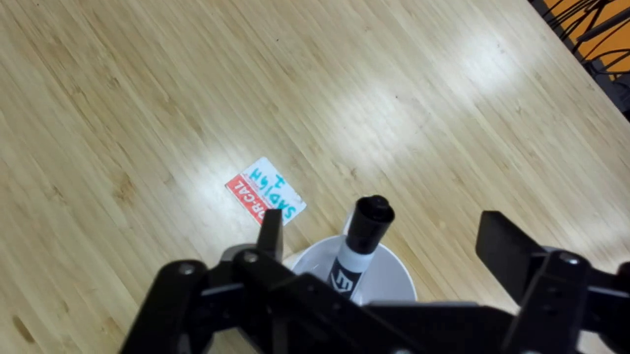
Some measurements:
whether pixel (x=551, y=131) is farther from the viewer than pixel (x=68, y=242)
(Y/N)
Y.

Find the distance between pixel (x=319, y=86) and the camera. Reply in plain English.
The depth is 29.4 cm.

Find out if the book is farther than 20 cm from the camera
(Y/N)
This photo doesn't show any book.

the depth at the white marker? Reply in plain English.
It's about 16.5 cm away.

